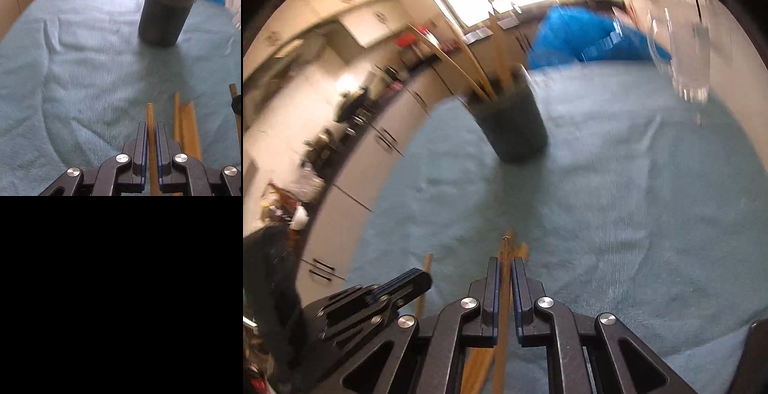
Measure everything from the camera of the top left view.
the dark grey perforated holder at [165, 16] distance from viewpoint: 20.2 centimeters
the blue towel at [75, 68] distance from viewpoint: 22.1 centimeters
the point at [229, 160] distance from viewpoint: 16.3 centimeters
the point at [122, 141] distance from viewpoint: 17.5 centimeters
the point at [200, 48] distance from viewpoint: 26.7 centimeters
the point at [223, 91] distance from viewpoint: 21.9 centimeters
